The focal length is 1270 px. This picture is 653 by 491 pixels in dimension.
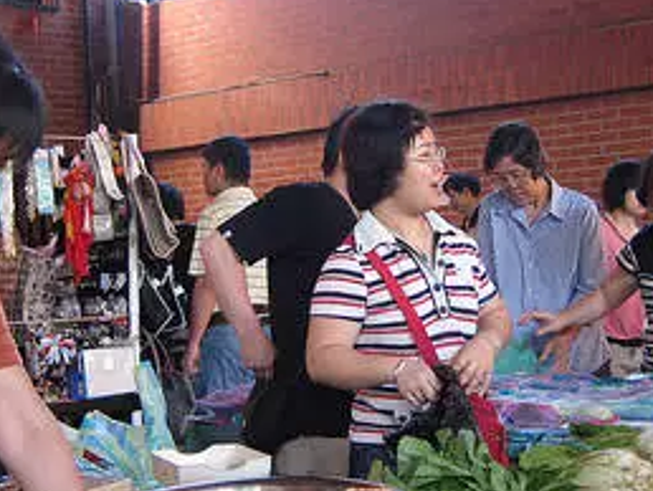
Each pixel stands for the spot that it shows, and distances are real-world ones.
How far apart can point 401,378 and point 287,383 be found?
0.59 metres

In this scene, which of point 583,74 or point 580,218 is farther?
point 583,74

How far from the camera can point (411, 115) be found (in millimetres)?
3091

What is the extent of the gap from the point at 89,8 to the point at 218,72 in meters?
1.41

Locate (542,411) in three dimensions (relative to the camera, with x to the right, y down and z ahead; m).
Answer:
(0.59, 0.45, 3.46)

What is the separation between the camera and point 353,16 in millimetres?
9652

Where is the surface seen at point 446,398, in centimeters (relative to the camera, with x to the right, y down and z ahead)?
(26, 33, 278)

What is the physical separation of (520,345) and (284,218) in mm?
1491

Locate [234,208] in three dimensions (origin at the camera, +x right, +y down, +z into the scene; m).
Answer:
(-0.42, -0.17, 5.86)

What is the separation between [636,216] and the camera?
19.8 feet

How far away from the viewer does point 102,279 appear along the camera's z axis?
7.83m

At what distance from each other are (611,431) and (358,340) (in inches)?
26.8

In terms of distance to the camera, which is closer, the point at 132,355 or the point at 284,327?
the point at 284,327

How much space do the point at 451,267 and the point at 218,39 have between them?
26.0 ft

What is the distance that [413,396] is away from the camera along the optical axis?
2744 millimetres

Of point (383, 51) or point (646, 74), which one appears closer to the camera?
point (646, 74)

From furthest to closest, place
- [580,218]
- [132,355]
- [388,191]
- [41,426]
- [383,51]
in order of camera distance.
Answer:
[383,51] → [132,355] → [580,218] → [388,191] → [41,426]

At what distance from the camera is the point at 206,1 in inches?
426

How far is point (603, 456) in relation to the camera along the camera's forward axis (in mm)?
2825

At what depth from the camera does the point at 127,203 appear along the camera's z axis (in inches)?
300

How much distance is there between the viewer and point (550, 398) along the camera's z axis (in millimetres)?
3689

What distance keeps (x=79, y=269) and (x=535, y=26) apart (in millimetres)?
3447

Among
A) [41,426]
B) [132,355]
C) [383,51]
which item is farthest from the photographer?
[383,51]
